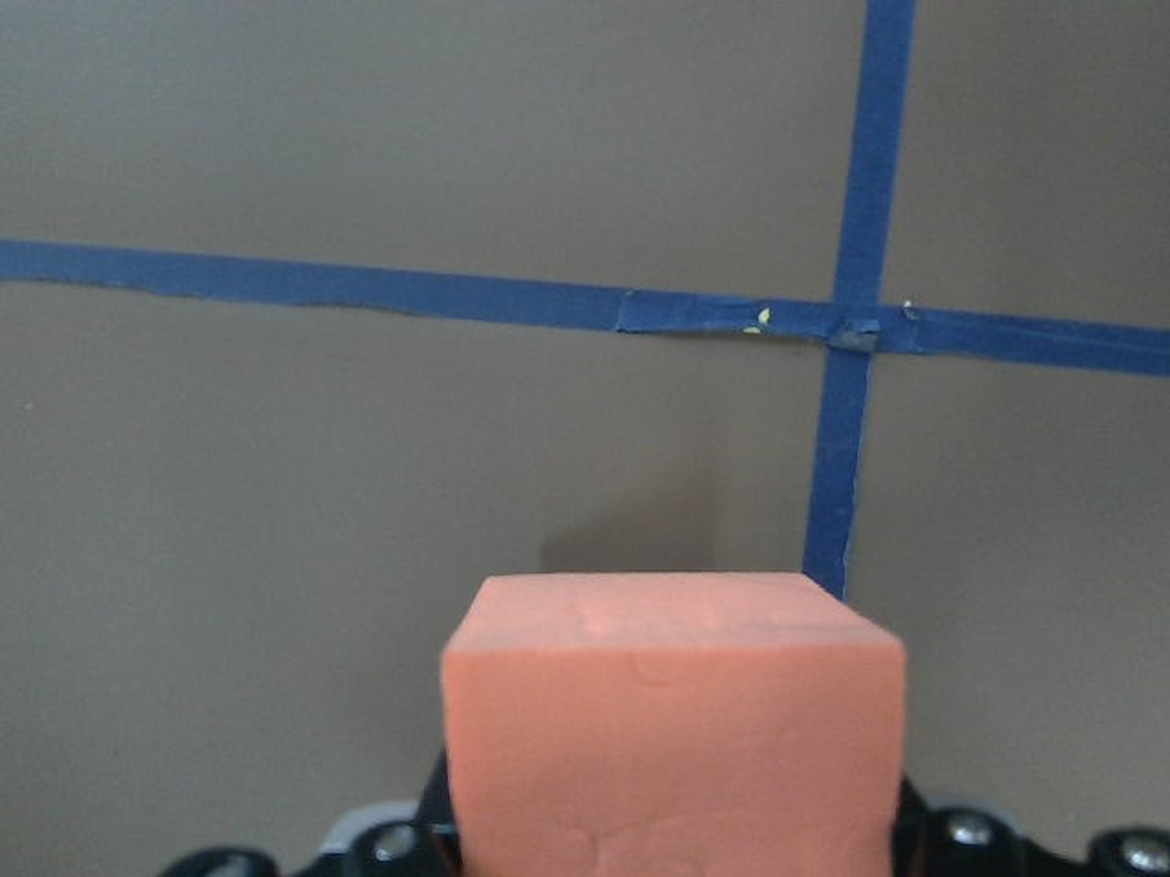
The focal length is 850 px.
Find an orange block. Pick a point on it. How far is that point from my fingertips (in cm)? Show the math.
Where the fingertips would meet: pixel (651, 747), depth ≈ 16.0 cm
Orange block: pixel (664, 722), depth ≈ 12.3 cm
Ahead = object depth - fingertip depth = 12.3 - 16.0 = -3.7 cm
Right of the fingertips ≈ -0.1 cm
Down from the fingertips ≈ -1.7 cm
Total distance = √(ahead² + right² + down²) = √((-3.7)² + (-0.1)² + (-1.7)²) = 4.1 cm
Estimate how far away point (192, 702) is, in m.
0.194
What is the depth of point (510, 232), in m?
0.186
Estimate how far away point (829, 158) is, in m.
0.182
